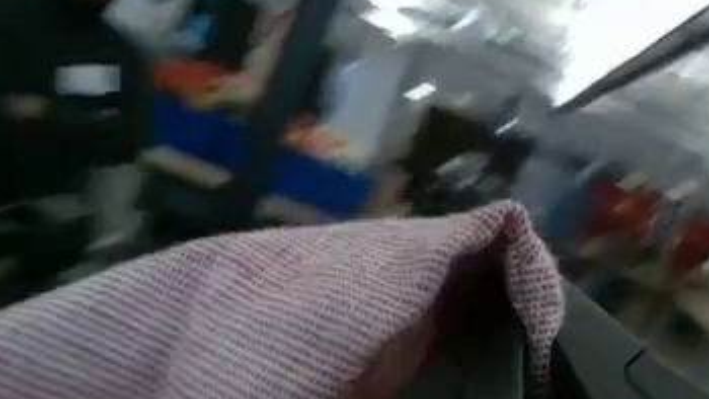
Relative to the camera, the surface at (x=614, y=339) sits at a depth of seven centimetres.
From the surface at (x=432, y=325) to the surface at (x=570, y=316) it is two centimetres.
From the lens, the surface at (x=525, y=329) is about eight centimetres away.
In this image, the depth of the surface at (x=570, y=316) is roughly eight centimetres.
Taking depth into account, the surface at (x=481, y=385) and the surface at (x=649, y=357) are two centimetres apart.
